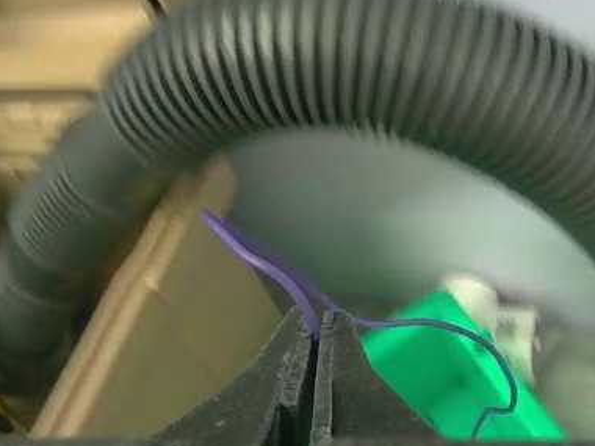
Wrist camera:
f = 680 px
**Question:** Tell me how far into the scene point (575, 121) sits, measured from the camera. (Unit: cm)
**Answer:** I'd say 18.2 centimetres.

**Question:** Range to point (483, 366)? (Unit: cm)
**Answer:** 28.3 centimetres from the camera.

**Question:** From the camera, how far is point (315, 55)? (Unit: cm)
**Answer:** About 18.3 centimetres from the camera.

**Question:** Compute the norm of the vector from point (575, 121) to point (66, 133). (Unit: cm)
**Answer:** About 16.7 centimetres, straight-line.

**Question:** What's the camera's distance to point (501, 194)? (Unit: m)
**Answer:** 0.299 metres.

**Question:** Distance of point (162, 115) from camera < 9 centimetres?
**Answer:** no

